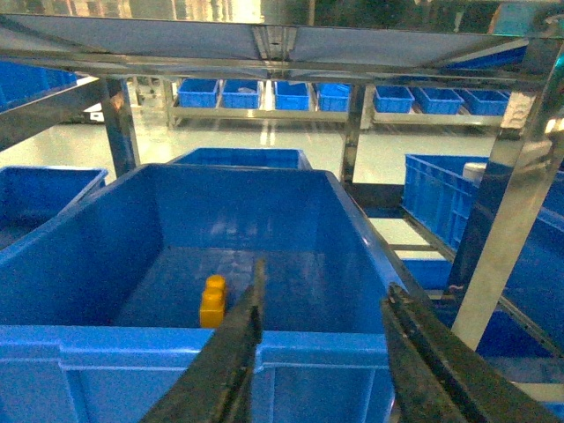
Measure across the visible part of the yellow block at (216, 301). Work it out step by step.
Physical span ≈ 3.2 cm
Opposite edges: (201, 300), (226, 302)
Apparent span = √((226 - 201)² + (302 - 300)²) = 25 px
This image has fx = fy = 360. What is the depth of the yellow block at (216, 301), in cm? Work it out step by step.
Distance from the camera = focal length × physical span / apparent span = 360 × 3.2 / 25 = 46.1 cm
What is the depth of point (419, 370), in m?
0.08
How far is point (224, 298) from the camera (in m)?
0.49
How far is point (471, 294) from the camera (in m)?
0.36
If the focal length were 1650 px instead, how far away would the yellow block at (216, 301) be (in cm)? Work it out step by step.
Distance from the camera = focal length × physical span / apparent span = 1650 × 3.2 / 25 = 211.2 cm
